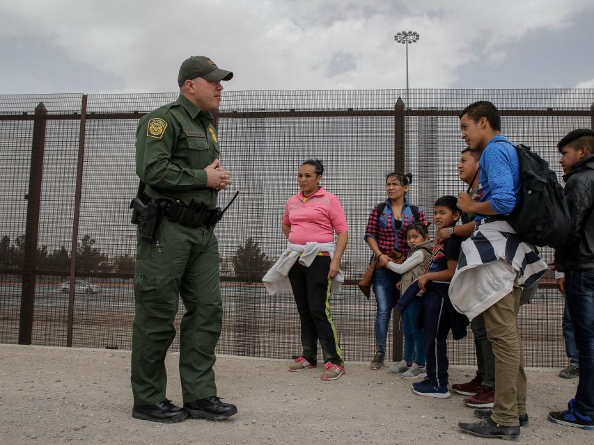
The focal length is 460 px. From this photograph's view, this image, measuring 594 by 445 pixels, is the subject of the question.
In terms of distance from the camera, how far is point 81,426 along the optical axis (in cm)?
289

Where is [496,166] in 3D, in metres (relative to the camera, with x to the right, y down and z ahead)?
(1.18, -0.33, 2.67)

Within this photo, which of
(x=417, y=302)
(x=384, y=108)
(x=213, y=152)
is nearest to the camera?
(x=213, y=152)

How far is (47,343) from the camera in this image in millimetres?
5446

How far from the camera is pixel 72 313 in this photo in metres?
5.29

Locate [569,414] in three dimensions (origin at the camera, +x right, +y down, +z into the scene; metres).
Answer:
(1.79, 1.26, 2.96)

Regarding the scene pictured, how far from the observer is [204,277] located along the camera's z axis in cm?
322

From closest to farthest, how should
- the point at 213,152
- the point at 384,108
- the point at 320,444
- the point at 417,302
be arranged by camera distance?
the point at 320,444
the point at 213,152
the point at 417,302
the point at 384,108

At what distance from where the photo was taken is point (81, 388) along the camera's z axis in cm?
375

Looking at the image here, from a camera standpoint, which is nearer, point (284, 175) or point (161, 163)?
point (161, 163)

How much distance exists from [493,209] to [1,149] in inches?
225

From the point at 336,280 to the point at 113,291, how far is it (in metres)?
2.65

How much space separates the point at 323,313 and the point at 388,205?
1241mm

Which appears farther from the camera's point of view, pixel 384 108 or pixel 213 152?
pixel 384 108

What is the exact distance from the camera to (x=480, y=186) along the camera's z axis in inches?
116

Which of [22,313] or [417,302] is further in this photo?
[22,313]

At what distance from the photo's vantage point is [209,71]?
3283 millimetres

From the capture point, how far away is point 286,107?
515cm

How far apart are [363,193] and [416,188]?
1.89 feet

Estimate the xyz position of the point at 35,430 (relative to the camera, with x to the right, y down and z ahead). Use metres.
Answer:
(-1.57, 1.26, 2.82)

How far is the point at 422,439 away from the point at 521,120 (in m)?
3.58

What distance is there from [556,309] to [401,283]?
6.38ft

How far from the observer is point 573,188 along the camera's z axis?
9.81ft
